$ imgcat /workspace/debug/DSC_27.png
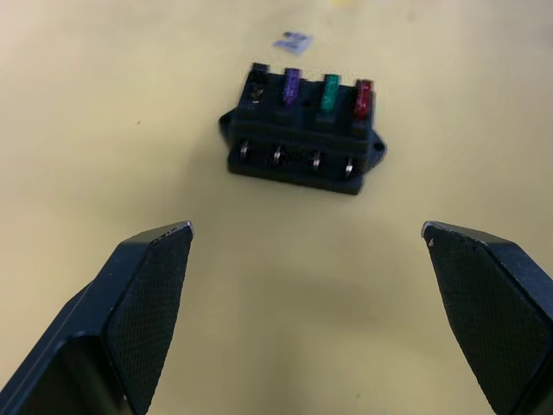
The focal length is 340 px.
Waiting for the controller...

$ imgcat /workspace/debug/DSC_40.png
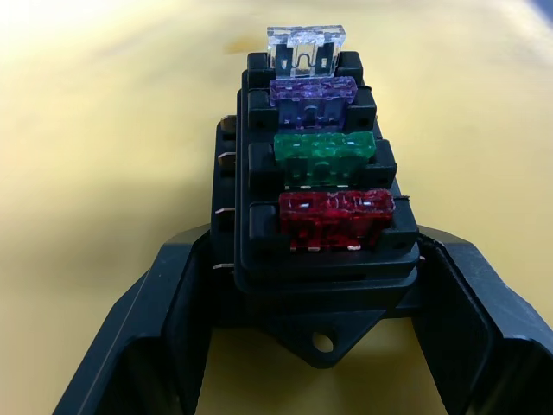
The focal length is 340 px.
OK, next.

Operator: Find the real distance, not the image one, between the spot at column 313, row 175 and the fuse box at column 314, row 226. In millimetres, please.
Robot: 17 millimeters
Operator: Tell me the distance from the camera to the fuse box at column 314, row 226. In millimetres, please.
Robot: 67 millimeters
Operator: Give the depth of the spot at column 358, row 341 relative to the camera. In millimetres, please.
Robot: 81 millimeters
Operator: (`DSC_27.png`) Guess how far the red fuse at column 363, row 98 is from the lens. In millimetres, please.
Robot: 138 millimeters
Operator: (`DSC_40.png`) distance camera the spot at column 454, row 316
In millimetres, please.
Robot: 68 millimeters
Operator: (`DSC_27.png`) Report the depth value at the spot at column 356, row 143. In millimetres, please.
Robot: 137 millimeters
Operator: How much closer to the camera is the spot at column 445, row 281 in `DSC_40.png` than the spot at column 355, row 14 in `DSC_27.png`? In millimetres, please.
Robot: 146 millimeters
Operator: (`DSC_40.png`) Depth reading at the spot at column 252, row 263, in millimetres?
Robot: 68 millimeters
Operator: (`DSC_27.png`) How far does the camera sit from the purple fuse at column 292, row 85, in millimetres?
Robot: 142 millimeters
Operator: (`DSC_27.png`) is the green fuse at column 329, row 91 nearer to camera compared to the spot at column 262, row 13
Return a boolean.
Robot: True
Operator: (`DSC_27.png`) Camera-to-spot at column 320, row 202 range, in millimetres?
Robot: 153 millimeters
